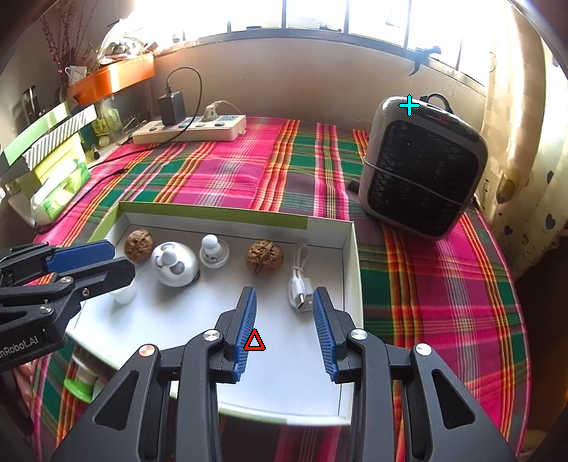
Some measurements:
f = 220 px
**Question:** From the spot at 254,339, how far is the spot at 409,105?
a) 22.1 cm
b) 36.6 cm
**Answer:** a

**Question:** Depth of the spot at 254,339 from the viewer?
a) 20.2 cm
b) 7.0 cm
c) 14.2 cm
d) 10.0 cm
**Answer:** c

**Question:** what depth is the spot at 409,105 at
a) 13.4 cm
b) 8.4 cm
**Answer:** a

